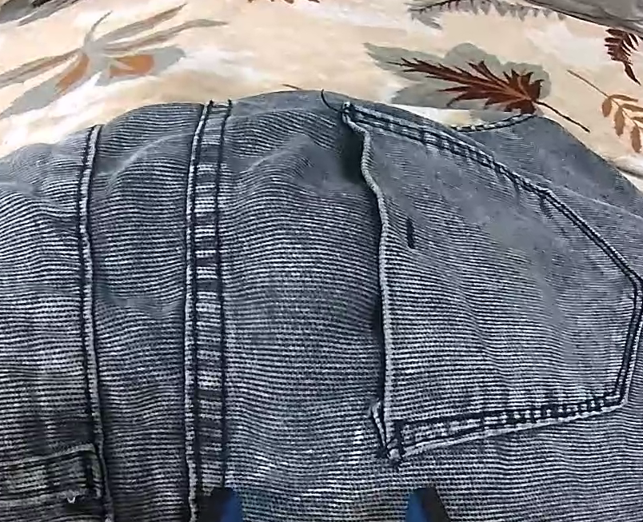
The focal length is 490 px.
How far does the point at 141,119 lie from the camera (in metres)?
0.162

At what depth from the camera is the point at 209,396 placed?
0.120 meters

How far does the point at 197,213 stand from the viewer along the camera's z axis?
0.458ft

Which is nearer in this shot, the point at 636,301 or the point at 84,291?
the point at 84,291

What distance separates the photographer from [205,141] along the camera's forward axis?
0.156 metres

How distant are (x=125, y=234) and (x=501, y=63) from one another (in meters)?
0.328

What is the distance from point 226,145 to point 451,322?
0.293ft

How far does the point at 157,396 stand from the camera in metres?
0.118

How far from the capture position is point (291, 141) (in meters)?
0.162

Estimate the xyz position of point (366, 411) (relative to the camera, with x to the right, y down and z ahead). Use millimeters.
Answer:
(12, 39, 123)

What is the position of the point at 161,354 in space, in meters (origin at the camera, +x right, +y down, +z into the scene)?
(-0.042, 0.023, 0.122)

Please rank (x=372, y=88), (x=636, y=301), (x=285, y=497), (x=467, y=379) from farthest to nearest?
(x=372, y=88) → (x=636, y=301) → (x=467, y=379) → (x=285, y=497)

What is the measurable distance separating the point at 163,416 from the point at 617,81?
47.8 centimetres

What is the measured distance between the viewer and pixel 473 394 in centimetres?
13.2

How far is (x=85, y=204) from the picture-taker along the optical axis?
0.134 metres

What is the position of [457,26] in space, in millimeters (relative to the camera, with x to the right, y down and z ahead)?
(114, -210, 382)

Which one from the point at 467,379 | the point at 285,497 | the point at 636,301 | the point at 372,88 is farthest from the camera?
the point at 372,88

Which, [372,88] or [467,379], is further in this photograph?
[372,88]

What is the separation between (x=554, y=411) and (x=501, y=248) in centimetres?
5.8

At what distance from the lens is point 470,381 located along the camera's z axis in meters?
0.133

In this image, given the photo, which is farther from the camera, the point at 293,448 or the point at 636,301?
the point at 636,301

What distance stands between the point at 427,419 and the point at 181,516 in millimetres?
70

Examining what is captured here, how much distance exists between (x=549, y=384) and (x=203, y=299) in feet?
0.357
